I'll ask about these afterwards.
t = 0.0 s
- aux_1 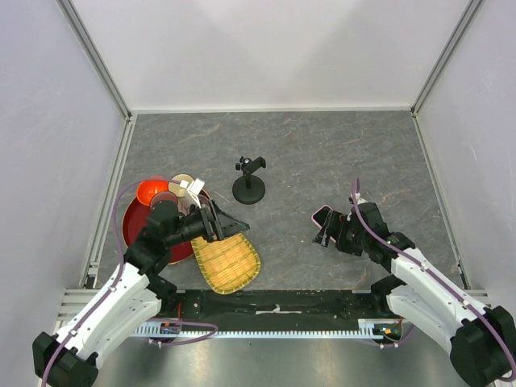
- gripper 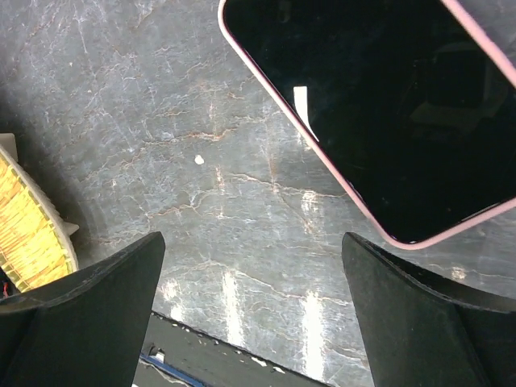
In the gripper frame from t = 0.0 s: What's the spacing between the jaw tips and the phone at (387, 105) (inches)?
3.3 inches
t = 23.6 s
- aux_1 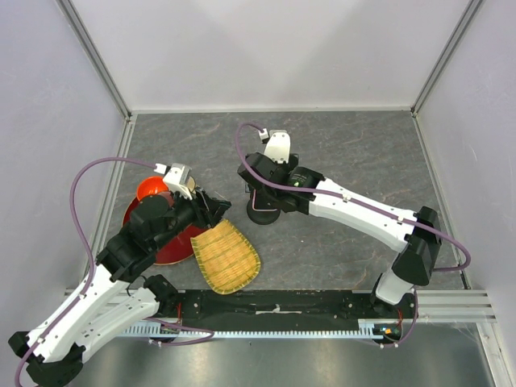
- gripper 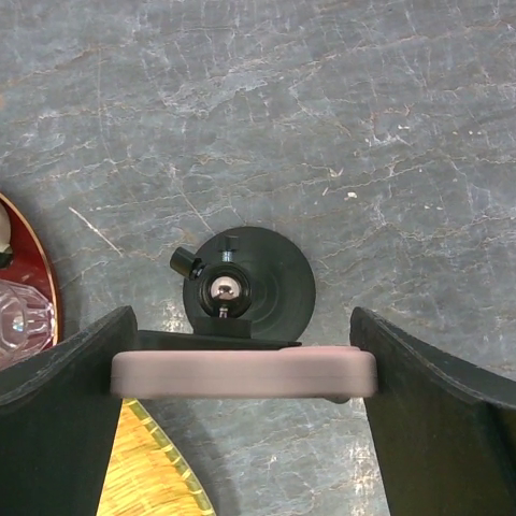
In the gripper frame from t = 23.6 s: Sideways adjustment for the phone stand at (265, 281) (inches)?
right 0.7 inches
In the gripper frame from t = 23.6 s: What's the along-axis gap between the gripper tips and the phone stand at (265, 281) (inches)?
5.1 inches
